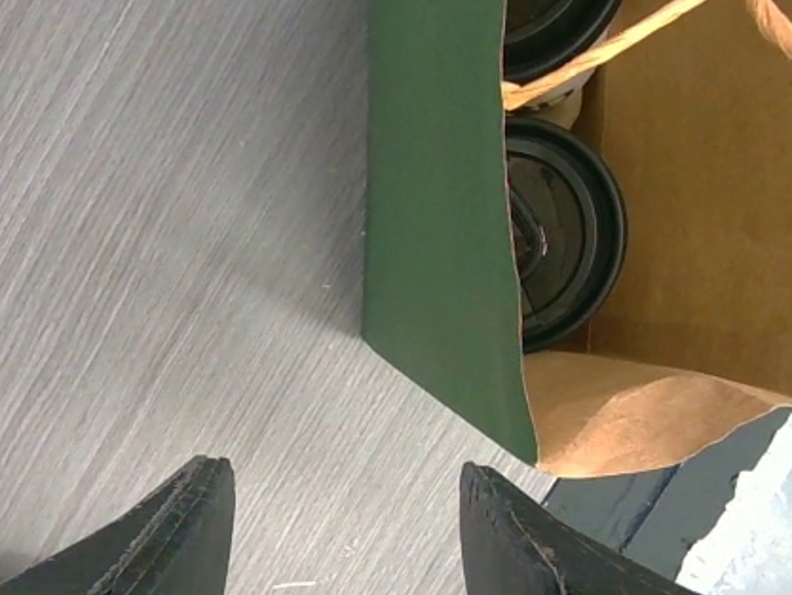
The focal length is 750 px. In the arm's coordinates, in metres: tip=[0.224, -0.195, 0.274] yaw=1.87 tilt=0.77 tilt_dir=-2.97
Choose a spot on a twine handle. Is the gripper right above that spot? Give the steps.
Twine handle: at (773, 19)
Where the gripper would land: (289, 358)
Error right in the picture ≈ 0.077 m
Error up in the picture ≈ 0.084 m
Picture right, in the arm's axes = (cos(yaw), sin(yaw)) = (cos(1.87), sin(1.87)) = (-0.295, 0.956)
Picture up, in the arm's axes = (-sin(yaw), cos(yaw)) = (-0.956, -0.295)
Move = error right × picture right + error up × picture up = 0.077 × (-0.295, 0.956) + 0.084 × (-0.956, -0.295) = (-0.103, 0.049) m
Target = tip + move = (0.224, -0.195) + (-0.103, 0.049) = (0.121, -0.146) m
Length of the move = √((-0.103)² + 0.049²) = 0.114 m
Lined up (within 0.02 m)? 0.114 ≥ 0.02, so no
